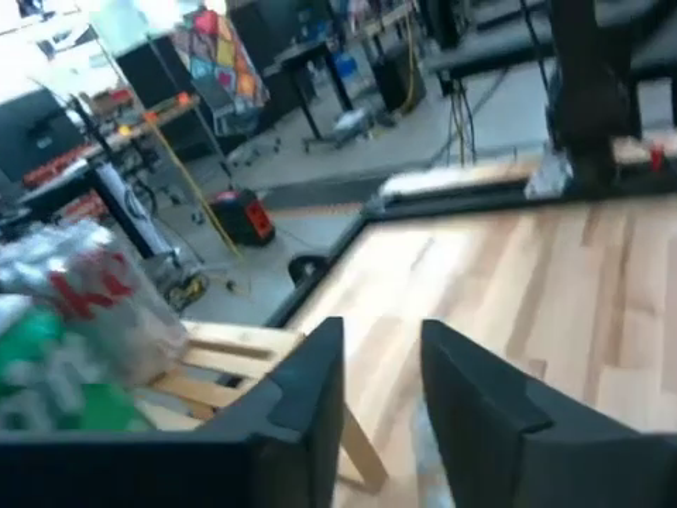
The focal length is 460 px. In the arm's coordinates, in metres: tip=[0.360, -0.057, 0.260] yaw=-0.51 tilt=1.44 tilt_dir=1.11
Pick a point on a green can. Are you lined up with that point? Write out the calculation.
Green can: pixel (6, 373)
Spot straight below the gripper: below the picture
Error right in the picture ≈ -0.167 m
Error up in the picture ≈ 0.059 m
Picture right, in the arm's axes = (cos(yaw), sin(yaw)) = (cos(-0.51), sin(-0.51)) = (0.873, -0.488)
Picture up, in the arm's axes = (-sin(yaw), cos(yaw)) = (0.488, 0.873)
Move = error right * picture right + error up * picture up = -0.167 * (0.873, -0.488) + 0.059 * (0.488, 0.873) = (-0.117, 0.133) m
Goal = tip + move = (0.360, -0.057) + (-0.117, 0.133) = (0.243, 0.076) m
Distance to move = sqrt((-0.117)^2 + 0.133^2) = 0.177 m
Lined up (within 0.02 m)? 0.177 >= 0.02, so no
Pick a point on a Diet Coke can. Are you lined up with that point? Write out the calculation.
Diet Coke can: pixel (78, 273)
Spot straight below the gripper: below the picture
Error right in the picture ≈ -0.202 m
Error up in the picture ≈ 0.172 m
Picture right, in the arm's axes = (cos(yaw), sin(yaw)) = (cos(-0.51), sin(-0.51)) = (0.873, -0.488)
Picture up, in the arm's axes = (-sin(yaw), cos(yaw)) = (0.488, 0.873)
Move = error right * picture right + error up * picture up = -0.202 * (0.873, -0.488) + 0.172 * (0.488, 0.873) = (-0.092, 0.249) m
Goal = tip + move = (0.360, -0.057) + (-0.092, 0.249) = (0.268, 0.192) m
Distance to move = sqrt((-0.092)^2 + 0.249^2) = 0.265 m
Lined up (within 0.02 m)? 0.265 >= 0.02, so no
